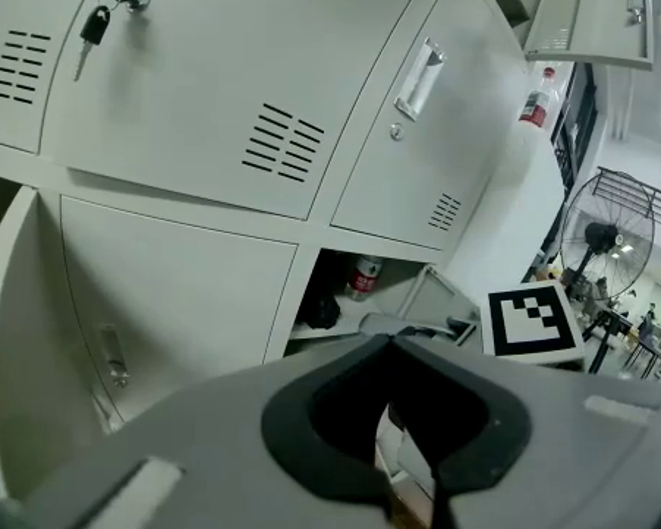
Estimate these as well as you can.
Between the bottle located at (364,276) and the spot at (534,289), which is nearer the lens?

The spot at (534,289).

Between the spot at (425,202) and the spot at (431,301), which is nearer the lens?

The spot at (425,202).

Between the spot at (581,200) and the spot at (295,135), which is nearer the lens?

The spot at (295,135).

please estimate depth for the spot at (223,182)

19.4 centimeters.

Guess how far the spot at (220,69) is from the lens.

14.0 centimeters.

